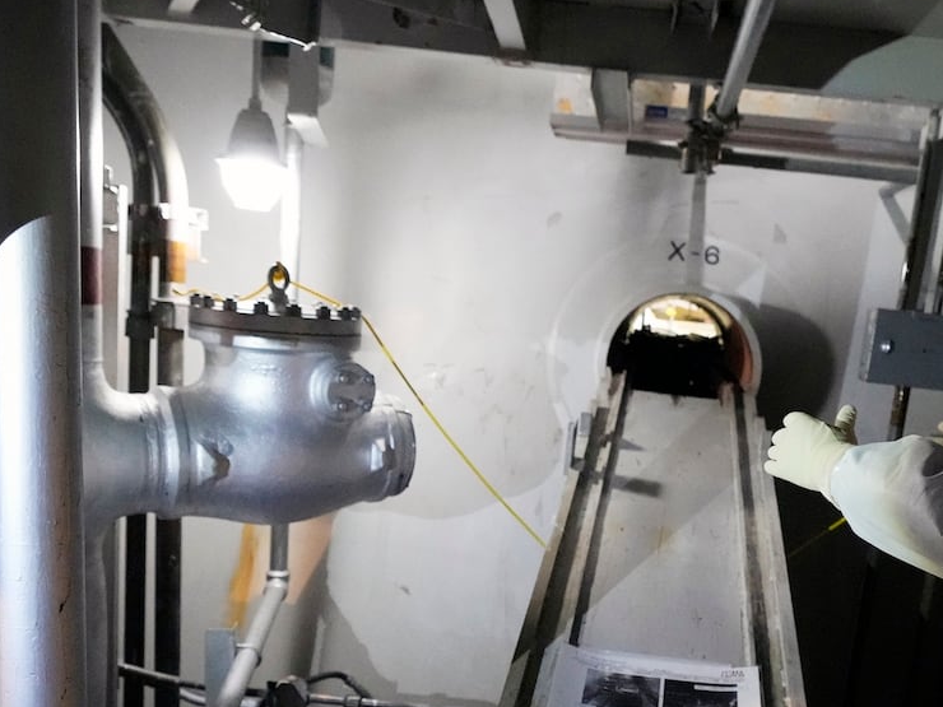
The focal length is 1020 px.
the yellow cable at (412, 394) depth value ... 7.4 ft
